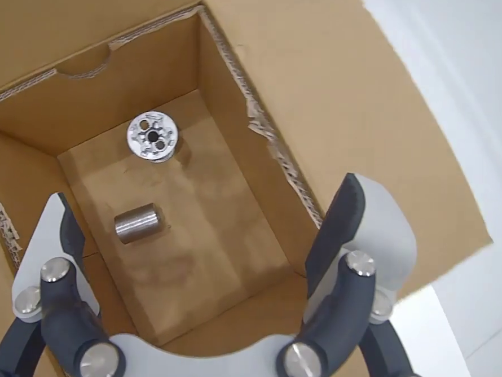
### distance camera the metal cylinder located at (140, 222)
32.5 cm.

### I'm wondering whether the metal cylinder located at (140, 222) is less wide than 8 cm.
Yes.

